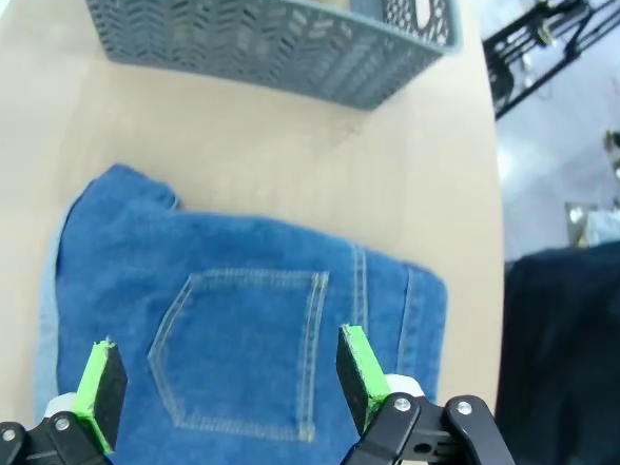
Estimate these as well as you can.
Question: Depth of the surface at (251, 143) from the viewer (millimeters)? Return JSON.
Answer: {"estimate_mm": 332}

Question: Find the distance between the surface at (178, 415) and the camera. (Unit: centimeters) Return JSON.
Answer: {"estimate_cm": 25}

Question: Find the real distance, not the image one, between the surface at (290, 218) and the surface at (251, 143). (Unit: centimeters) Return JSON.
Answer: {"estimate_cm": 8}

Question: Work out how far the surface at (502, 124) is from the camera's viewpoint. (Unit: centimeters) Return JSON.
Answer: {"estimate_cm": 151}

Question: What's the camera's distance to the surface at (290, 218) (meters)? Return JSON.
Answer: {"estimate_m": 0.33}

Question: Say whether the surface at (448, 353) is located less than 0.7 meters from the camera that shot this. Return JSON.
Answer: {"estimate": true}

